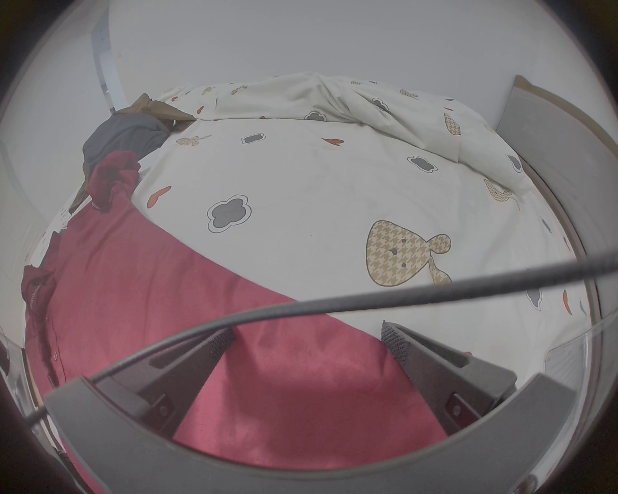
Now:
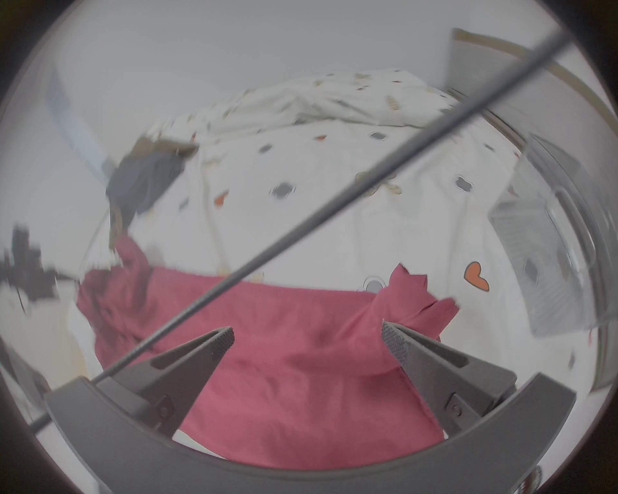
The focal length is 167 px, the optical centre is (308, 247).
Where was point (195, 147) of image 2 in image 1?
[191, 121]
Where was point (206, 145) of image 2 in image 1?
[200, 122]
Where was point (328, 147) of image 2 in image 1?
[344, 158]
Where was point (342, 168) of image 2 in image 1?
[351, 200]
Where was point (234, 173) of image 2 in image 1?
[195, 163]
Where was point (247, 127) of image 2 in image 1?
[250, 110]
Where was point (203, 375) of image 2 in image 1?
on the gripper
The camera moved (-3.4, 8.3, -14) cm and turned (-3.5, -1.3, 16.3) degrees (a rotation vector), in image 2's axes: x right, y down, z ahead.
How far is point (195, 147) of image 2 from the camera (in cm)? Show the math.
Same point in image 1: (191, 121)
Lens distortion: too large to triangulate
Depth: about 51.6 cm
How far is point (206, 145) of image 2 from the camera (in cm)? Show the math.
Same point in image 1: (200, 122)
Lens distortion: too large to triangulate
Depth: about 53.0 cm
